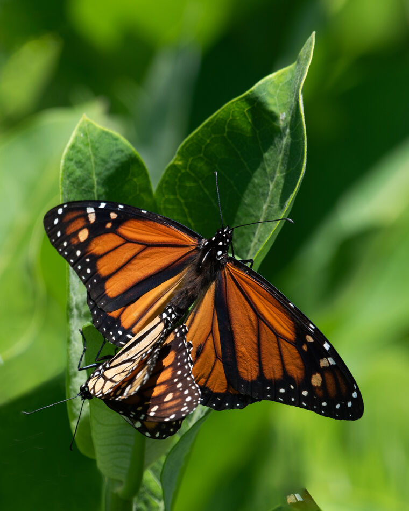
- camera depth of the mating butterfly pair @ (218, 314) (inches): 9.0
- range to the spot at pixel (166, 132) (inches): 12.2
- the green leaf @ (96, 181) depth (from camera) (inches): 8.6
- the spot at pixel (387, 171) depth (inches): 11.9
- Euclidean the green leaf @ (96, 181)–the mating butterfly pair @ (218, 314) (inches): 1.8
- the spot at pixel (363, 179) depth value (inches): 11.8
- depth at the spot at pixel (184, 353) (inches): 8.5
